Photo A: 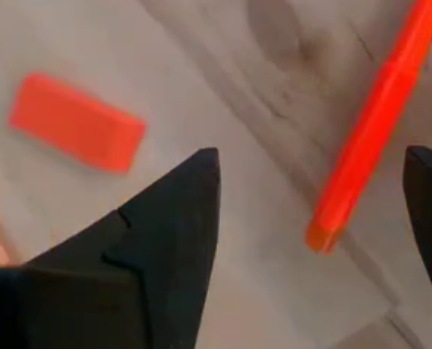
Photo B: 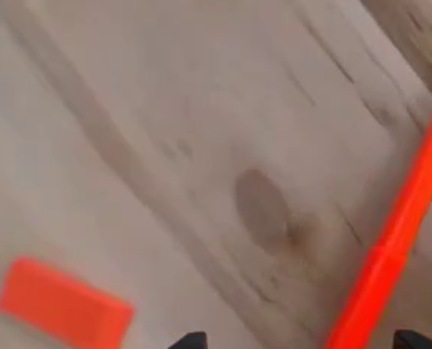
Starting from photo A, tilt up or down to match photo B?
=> Up.
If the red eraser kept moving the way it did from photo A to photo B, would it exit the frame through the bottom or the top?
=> The bottom.
